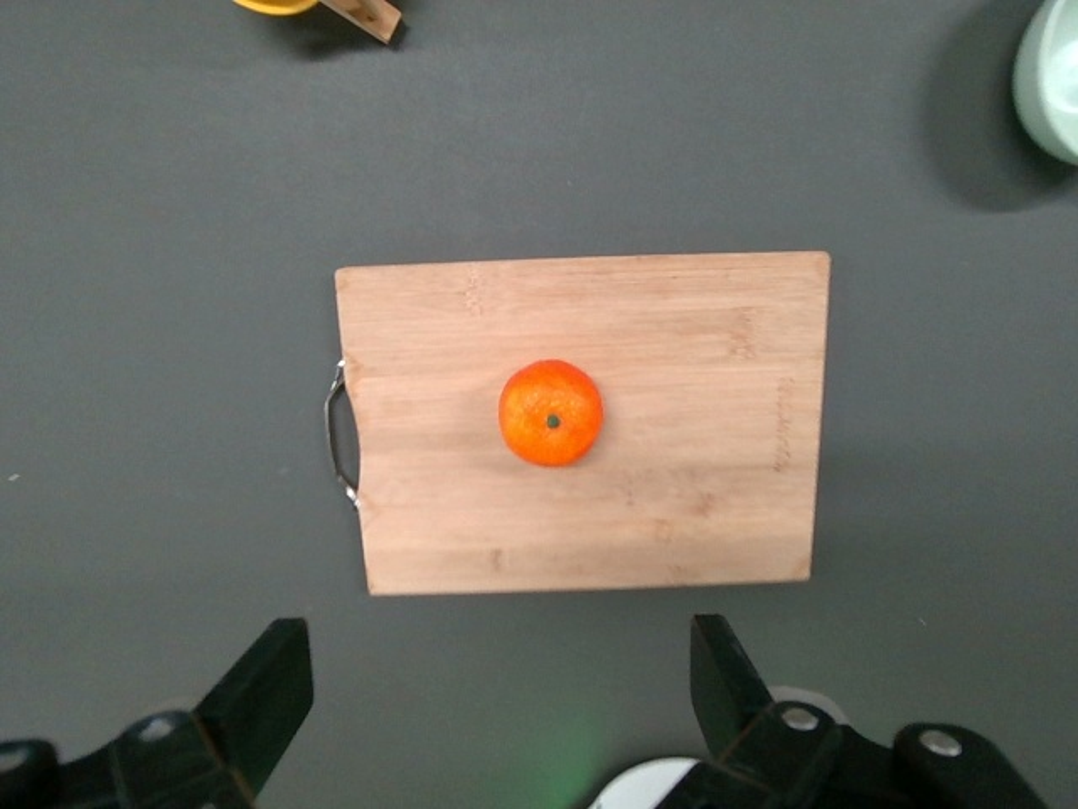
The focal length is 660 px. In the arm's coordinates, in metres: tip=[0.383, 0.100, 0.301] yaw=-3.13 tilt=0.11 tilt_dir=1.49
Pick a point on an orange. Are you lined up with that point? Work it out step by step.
Orange: at (551, 403)
Going straight down, the gripper lands at: (531, 434)
Gap right in the image ≈ 0.013 m
Gap up in the image ≈ 0.019 m
Image right, in the arm's axes = (cos(yaw), sin(yaw)) = (cos(-3.13), sin(-3.13)) = (-1.000, -0.012)
Image up, in the arm's axes = (-sin(yaw), cos(yaw)) = (0.012, -1.000)
Move = gap right × image right + gap up × image up = 0.013 × (-1.000, -0.012) + 0.019 × (0.012, -1.000) = (-0.013, -0.019) m
Target = tip + move = (0.383, 0.100) + (-0.013, -0.019) = (0.370, 0.081) m
Distance to move = √((-0.013)² + (-0.019)²) = 0.023 m
Lined up (within 0.02 m)? 0.023 ≥ 0.02, so no
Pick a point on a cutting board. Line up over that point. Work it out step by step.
Cutting board: at (701, 346)
Going straight down, the gripper lands at: (531, 434)
Gap right in the image ≈ 0.116 m
Gap up in the image ≈ 0.047 m
Image right, in the arm's axes = (cos(yaw), sin(yaw)) = (cos(-3.13), sin(-3.13)) = (-1.000, -0.012)
Image up, in the arm's axes = (-sin(yaw), cos(yaw)) = (0.012, -1.000)
Move = gap right × image right + gap up × image up = 0.116 × (-1.000, -0.012) + 0.047 × (0.012, -1.000) = (-0.115, -0.048) m
Target = tip + move = (0.383, 0.100) + (-0.115, -0.048) = (0.268, 0.052) m
Distance to move = √((-0.115)² + (-0.048)²) = 0.125 m
Lined up already (within 0.02 m)? 0.125 ≥ 0.02, so no
